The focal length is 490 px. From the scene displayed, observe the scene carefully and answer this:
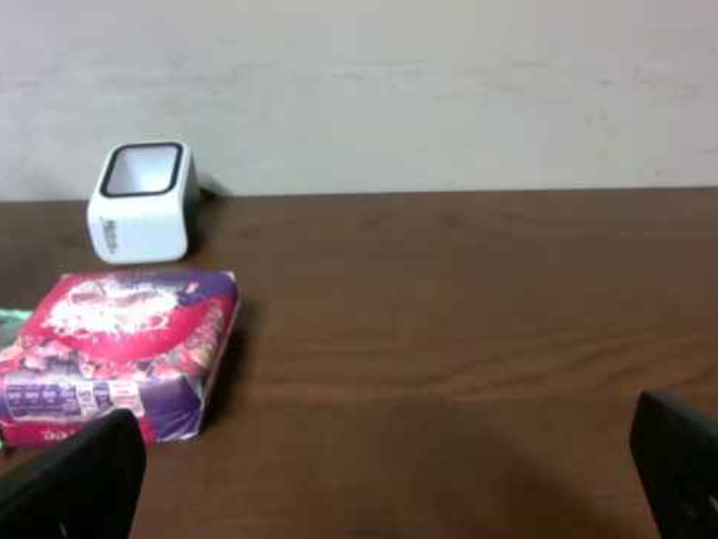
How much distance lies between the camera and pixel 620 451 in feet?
0.91

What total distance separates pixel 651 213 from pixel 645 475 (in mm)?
543

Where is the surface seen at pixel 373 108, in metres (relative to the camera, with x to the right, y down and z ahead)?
(0.017, -0.186, 0.561)

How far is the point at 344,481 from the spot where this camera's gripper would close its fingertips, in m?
0.20

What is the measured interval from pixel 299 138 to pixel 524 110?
10.47 inches

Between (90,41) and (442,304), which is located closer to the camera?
(442,304)

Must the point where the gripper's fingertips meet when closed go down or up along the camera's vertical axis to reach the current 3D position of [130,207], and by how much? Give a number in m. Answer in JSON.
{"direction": "up", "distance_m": 0.092}

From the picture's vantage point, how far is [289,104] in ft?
1.84

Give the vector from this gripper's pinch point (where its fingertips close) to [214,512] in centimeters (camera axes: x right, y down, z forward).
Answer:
(-7.9, 9.4, 16.4)

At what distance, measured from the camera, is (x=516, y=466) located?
273 millimetres

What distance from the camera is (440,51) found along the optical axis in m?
0.53

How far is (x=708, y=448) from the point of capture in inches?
2.82

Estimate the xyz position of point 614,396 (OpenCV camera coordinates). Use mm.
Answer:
(168, 83, 313)

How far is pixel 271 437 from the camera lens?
0.980ft

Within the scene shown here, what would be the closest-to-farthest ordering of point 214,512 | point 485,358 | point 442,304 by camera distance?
1. point 214,512
2. point 485,358
3. point 442,304

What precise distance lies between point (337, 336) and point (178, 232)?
198 millimetres

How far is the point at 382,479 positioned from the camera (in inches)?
10.65

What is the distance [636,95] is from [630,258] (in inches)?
8.60

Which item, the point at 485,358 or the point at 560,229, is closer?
the point at 485,358

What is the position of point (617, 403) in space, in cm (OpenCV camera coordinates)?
(16.8, 8.7, 30.8)

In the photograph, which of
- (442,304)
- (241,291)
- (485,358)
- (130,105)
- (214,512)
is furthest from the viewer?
(130,105)

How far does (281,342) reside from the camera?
1.233ft

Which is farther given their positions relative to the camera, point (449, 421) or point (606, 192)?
point (606, 192)

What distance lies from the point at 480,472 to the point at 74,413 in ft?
0.76

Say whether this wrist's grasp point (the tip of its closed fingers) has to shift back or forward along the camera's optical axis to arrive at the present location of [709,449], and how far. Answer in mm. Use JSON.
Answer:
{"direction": "back", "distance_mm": 24}

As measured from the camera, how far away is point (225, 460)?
11.28 inches

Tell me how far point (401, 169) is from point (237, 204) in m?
0.21
